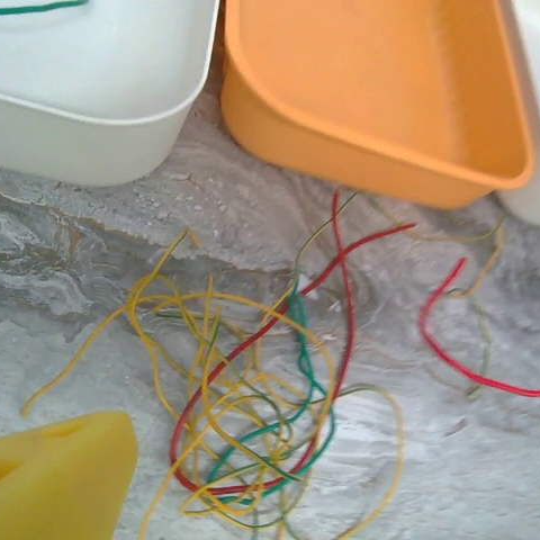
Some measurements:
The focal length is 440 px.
fingertips to the orange tray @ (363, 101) along approach axis: 33.2 cm
wrist cam up-down from the gripper's centerline to the orange tray: 4.0 cm up
the orange tray left/right of gripper: right
